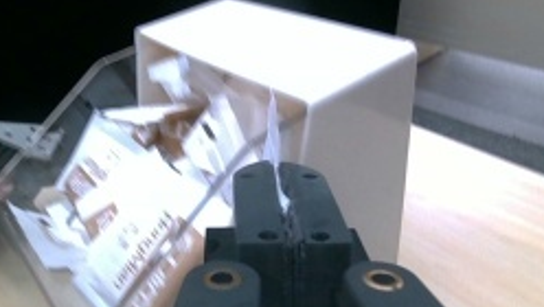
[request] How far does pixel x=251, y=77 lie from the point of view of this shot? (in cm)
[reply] 19.7 cm.
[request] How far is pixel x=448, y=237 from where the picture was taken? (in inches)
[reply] 17.9 in.
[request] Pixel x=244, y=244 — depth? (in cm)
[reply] 7.9 cm.
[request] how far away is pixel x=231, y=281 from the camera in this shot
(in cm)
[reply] 7.1 cm.
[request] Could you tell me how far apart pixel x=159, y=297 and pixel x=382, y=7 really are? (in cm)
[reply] 136.7 cm.
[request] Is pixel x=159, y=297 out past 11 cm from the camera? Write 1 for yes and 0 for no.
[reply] 1
